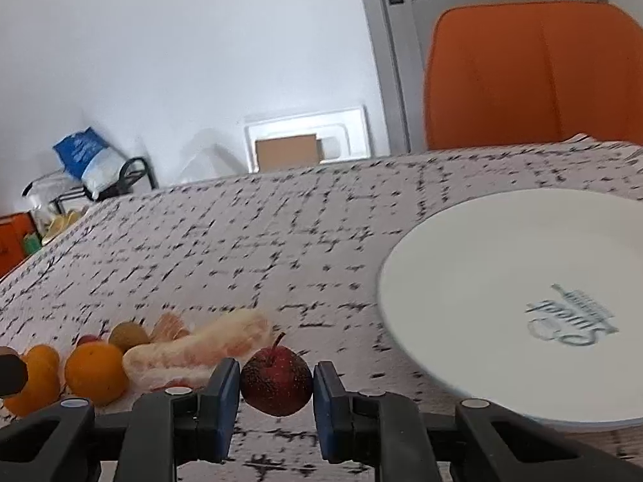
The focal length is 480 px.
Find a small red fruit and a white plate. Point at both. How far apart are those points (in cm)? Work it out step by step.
Small red fruit: pixel (274, 378), depth ~ 12.5 cm
White plate: pixel (578, 311), depth ~ 22.9 cm
Difference in the image plane ~ 16.7 cm
Depth difference = 22.9 - 12.5 = 10.4 cm
Distance = sqrt(difference in the image plane**2 + depth difference**2) = sqrt(16.7**2 + 10.4**2) = 19.7 cm
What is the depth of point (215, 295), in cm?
33.6
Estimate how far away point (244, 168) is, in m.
1.89
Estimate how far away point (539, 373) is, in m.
0.20
